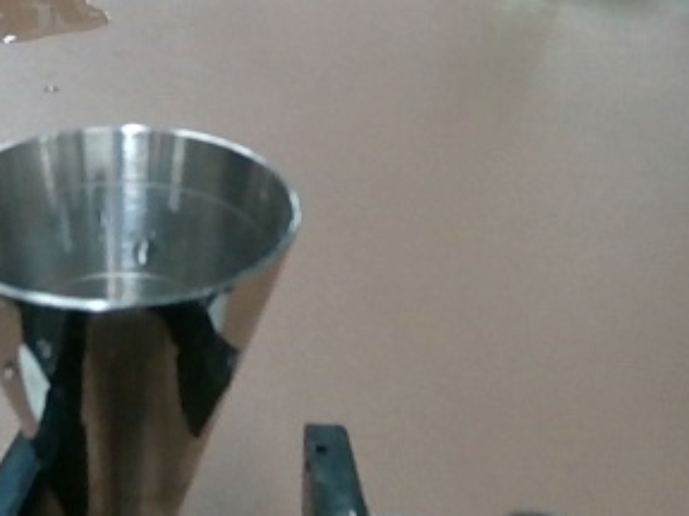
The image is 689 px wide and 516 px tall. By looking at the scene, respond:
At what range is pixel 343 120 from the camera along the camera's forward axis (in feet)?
1.44

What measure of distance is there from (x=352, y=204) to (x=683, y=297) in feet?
0.40

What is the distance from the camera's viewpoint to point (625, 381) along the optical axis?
0.29 metres

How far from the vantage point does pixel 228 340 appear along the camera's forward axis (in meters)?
0.11

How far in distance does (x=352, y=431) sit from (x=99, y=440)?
15.2 centimetres

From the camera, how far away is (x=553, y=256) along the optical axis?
0.35m

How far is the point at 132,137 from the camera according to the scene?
137 mm

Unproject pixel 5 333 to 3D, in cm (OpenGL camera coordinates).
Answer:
(-3.9, -0.9, -10.4)

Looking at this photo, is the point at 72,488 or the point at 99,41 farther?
the point at 99,41

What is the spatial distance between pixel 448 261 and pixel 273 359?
0.09 metres

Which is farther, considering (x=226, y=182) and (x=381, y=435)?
(x=381, y=435)

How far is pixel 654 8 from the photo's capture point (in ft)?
2.15

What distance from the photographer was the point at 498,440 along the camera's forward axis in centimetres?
26.6

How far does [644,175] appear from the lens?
0.42m

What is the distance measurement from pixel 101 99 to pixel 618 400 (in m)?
0.27

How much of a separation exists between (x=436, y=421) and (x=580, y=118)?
9.77 inches

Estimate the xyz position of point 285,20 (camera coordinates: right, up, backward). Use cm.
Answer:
(-3.6, 14.8, -56.3)

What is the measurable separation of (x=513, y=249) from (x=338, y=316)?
8.3cm

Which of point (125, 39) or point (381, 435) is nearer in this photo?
point (381, 435)

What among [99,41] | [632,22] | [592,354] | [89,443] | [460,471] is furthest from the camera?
[632,22]

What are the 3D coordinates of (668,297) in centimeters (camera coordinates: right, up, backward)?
(11.1, -1.2, -33.7)

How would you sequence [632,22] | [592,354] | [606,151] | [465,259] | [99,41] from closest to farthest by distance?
[592,354], [465,259], [606,151], [99,41], [632,22]

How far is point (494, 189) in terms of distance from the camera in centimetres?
39.4
